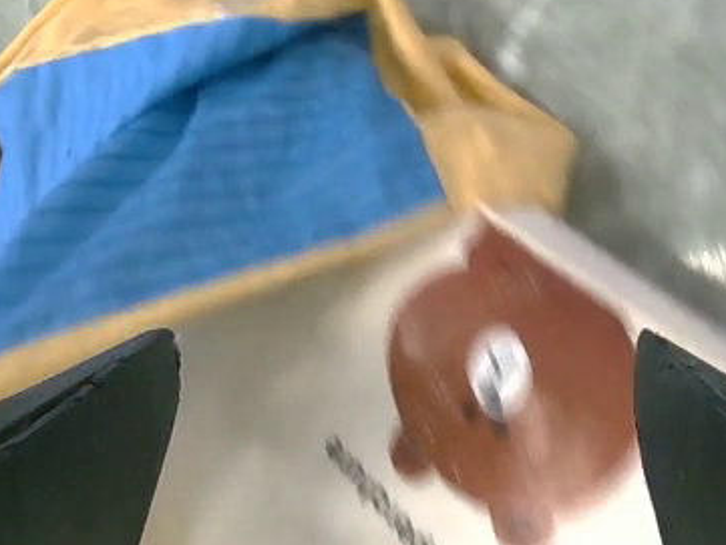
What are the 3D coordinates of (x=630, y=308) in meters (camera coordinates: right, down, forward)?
(0.083, 0.011, 0.240)

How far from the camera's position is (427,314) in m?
0.275

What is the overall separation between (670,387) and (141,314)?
19.9 centimetres

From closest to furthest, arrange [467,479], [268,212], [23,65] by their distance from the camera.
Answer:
1. [467,479]
2. [268,212]
3. [23,65]

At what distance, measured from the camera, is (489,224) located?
0.273 m

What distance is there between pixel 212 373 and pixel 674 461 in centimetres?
24.8

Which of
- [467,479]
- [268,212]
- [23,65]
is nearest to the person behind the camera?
[467,479]

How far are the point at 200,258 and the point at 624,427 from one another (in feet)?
0.510

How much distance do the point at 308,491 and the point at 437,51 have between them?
0.628ft

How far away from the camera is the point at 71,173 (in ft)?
1.077

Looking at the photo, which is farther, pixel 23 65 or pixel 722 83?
pixel 23 65

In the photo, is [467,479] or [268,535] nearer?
[467,479]

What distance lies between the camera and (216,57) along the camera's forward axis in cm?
32.8

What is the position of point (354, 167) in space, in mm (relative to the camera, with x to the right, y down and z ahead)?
(-3, -39, 298)

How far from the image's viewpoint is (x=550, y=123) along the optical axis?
12.70 inches

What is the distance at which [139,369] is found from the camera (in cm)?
13.4

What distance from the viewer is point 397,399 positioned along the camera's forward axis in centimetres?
27.9

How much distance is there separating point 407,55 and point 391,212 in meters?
0.082

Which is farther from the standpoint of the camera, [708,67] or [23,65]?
[23,65]

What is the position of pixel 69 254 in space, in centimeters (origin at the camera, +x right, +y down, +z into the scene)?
(-10.7, -0.7, 29.9)

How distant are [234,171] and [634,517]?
188 millimetres

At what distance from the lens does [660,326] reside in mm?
234

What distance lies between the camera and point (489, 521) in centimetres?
24.9
